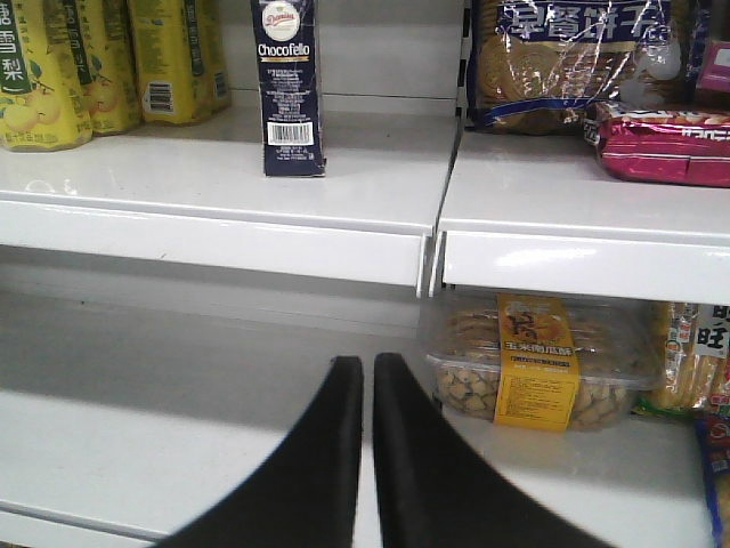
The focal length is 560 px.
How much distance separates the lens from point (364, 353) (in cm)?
72.8

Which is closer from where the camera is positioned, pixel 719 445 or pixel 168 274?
pixel 719 445

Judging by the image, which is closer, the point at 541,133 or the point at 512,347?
the point at 541,133

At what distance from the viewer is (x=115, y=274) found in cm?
82.8

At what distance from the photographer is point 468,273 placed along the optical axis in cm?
29.6

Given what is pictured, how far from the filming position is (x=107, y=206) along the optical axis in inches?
14.08

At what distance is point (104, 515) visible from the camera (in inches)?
19.86

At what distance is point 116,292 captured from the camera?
2.755 feet

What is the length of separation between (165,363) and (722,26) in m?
0.70

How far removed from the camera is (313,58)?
0.36 m

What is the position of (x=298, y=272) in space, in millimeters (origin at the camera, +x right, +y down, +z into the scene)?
(-38, 9, 328)

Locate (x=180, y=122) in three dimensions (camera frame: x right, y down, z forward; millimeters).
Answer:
(-180, -132, 557)

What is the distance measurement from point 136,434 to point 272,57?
432 mm

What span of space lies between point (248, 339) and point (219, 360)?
0.172 feet

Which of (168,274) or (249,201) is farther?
(168,274)

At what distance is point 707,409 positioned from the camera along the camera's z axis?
59.1 centimetres

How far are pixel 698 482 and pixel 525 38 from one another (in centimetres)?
43.9

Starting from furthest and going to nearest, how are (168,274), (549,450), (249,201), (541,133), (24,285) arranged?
(24,285)
(168,274)
(549,450)
(541,133)
(249,201)

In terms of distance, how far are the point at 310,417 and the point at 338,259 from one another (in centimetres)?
23.7

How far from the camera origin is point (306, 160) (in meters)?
0.39

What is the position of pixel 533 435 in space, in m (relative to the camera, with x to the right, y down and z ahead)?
(0.175, 0.185, 0.585)

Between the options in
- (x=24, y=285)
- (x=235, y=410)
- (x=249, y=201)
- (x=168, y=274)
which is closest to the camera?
(x=249, y=201)

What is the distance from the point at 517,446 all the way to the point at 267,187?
14.76 inches
